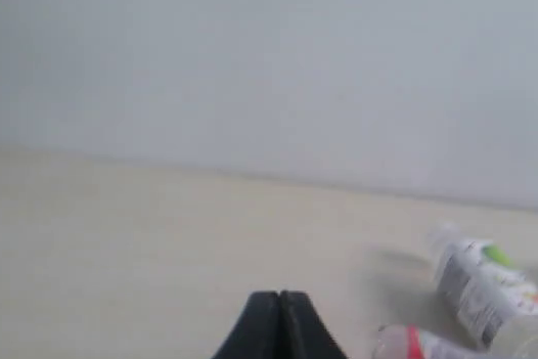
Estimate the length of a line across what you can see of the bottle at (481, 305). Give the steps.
Actual size: about 6.9 cm
Edge pixels: (462, 325), (517, 270)
Apparent size = sqrt((517 - 462)^2 + (325 - 270)^2) = 78 px
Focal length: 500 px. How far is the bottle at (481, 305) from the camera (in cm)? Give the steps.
Depth = focal length * actual size / apparent size = 500 * 6.9 / 78 = 44.2 cm
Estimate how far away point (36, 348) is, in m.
0.382
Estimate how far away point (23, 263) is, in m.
0.471
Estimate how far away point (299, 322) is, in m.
0.098
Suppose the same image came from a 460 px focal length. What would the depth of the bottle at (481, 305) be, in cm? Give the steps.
Depth = focal length * actual size / apparent size = 460 * 6.9 / 78 = 40.7 cm
